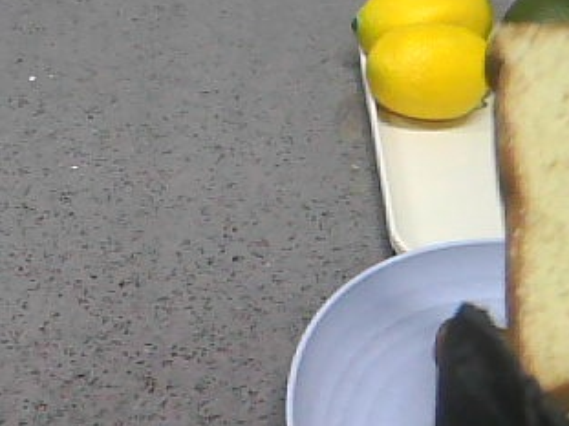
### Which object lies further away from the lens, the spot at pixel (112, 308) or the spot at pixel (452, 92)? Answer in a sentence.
That would be the spot at pixel (452, 92).

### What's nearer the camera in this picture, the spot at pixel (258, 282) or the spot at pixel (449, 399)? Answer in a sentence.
I'd say the spot at pixel (449, 399).

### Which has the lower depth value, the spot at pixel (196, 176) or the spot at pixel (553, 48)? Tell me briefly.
Looks like the spot at pixel (553, 48).

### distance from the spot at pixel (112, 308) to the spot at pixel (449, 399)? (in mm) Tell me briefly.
Somewhere around 296 mm.

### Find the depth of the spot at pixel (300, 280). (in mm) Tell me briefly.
Looks like 419 mm.

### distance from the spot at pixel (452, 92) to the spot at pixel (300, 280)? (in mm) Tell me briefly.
Looks like 168 mm.

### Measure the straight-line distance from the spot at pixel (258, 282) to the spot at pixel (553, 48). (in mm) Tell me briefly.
approx 254 mm

